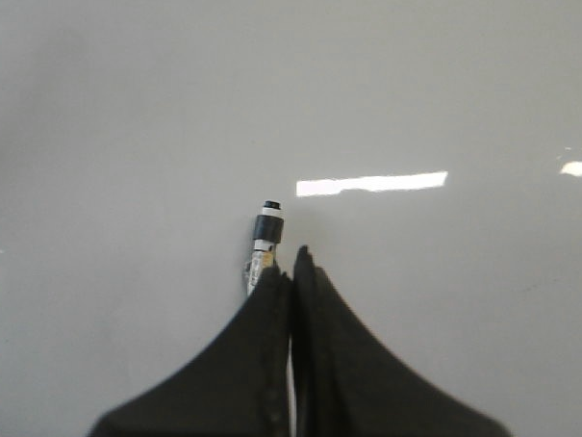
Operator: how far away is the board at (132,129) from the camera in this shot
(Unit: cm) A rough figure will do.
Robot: 42
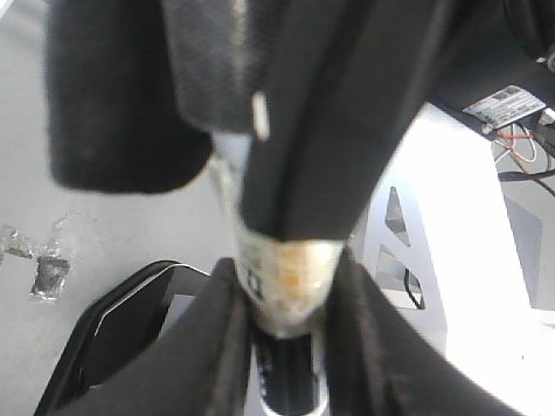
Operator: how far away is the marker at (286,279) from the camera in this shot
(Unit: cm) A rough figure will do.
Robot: 9
